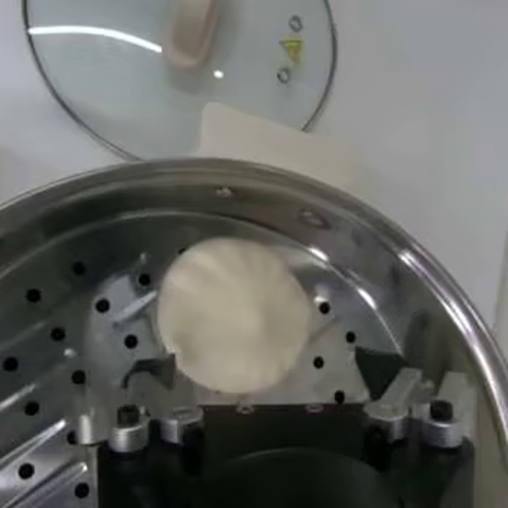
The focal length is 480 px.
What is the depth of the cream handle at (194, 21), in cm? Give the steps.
True size ~ 3.4 cm
Edge pixels: (173, 16), (213, 26)
Size in pixels = sqrt((213 - 173)**2 + (26 - 16)**2) = 41 px
Distance = focal length * true size / size in pixels = 480 * 3.4 / 41 = 39.8 cm
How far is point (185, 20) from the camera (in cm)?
38.0
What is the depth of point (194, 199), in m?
0.242
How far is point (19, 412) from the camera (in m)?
0.223
